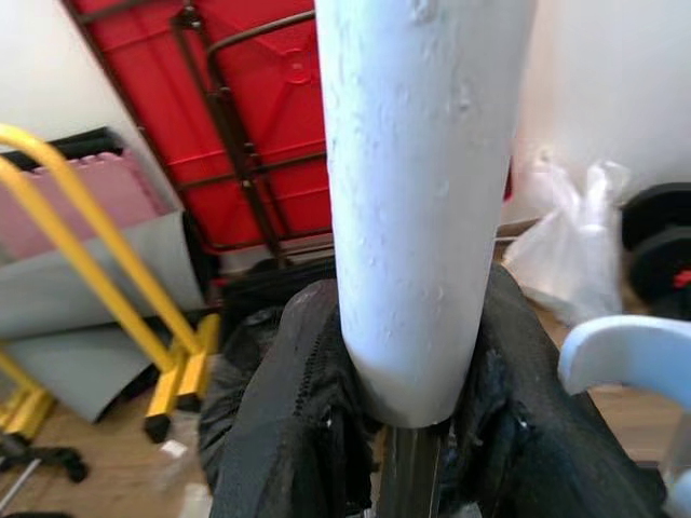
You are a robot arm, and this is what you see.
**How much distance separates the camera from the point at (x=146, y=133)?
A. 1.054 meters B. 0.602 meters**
A

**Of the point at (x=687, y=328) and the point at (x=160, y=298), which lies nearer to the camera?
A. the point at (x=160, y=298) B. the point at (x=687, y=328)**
B

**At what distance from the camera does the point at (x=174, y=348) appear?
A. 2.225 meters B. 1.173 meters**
B

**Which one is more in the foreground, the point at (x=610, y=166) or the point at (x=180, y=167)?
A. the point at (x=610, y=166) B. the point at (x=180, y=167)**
A

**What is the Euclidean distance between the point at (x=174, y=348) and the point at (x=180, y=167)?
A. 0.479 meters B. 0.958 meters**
A

